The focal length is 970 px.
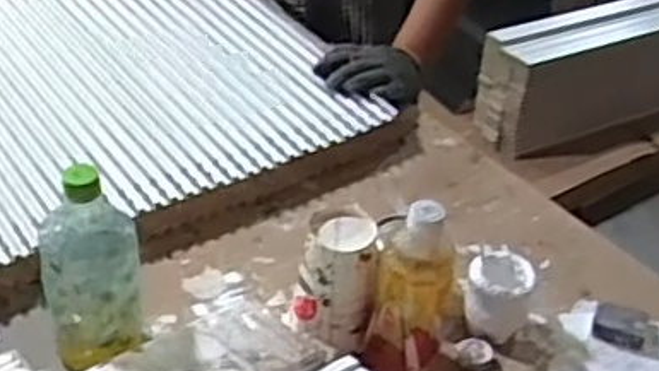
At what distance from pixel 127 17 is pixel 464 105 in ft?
4.711

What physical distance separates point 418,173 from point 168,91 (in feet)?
1.064

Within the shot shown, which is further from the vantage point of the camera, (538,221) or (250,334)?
(538,221)

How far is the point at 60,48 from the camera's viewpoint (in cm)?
126.1

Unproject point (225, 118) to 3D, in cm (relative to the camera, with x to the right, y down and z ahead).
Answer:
(-12.4, -7.9, 114.9)

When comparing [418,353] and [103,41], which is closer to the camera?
[418,353]

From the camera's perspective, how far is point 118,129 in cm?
111.5

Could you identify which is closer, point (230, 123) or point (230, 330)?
point (230, 330)

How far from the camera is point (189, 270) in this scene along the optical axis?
994 millimetres

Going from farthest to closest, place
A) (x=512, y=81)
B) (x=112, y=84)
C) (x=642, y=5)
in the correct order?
(x=642, y=5) > (x=512, y=81) > (x=112, y=84)

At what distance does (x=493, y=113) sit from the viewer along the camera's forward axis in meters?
2.584

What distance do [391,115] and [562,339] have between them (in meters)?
0.356

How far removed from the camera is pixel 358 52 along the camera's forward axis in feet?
4.188

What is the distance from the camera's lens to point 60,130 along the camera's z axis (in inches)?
43.69

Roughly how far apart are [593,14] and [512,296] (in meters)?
2.087

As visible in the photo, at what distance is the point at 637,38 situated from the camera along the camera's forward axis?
9.113 ft

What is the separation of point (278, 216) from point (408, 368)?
0.270 meters

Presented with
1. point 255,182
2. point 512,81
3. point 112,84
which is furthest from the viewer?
point 512,81

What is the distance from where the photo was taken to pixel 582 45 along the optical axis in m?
2.827

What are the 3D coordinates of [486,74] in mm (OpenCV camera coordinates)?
(412, -291, 2556)

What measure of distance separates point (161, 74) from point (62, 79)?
0.405 ft

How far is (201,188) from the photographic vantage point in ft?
3.447

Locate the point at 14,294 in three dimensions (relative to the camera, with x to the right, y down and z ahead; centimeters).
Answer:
(-31.0, 10.8, 95.0)
